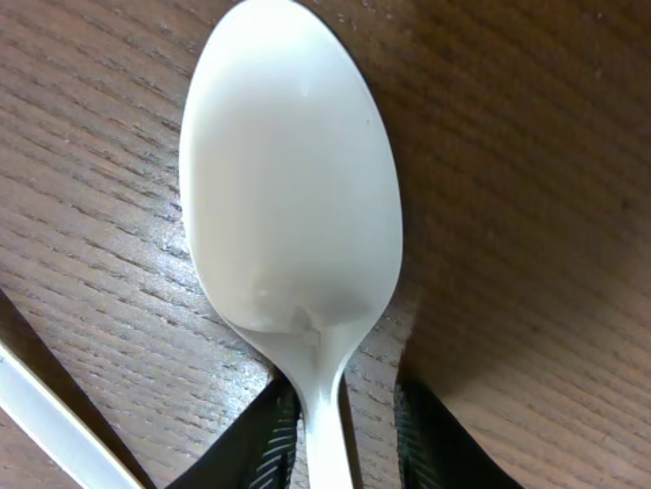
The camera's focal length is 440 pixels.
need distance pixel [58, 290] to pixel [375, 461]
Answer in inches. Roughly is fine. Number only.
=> 3
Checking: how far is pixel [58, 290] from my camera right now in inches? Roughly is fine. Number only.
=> 3
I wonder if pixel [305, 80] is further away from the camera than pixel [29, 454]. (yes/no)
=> no
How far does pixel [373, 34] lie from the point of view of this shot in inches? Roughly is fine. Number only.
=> 3
